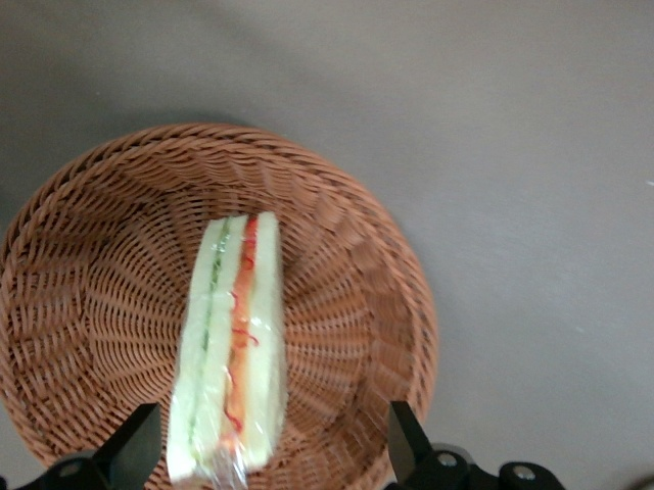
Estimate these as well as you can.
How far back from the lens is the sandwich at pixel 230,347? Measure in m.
0.209 m
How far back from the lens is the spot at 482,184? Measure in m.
0.290 m
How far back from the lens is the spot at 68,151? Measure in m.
0.284 m
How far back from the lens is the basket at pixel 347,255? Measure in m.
0.287 m
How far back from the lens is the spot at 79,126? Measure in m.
0.281 m
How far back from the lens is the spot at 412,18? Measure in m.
0.270 m
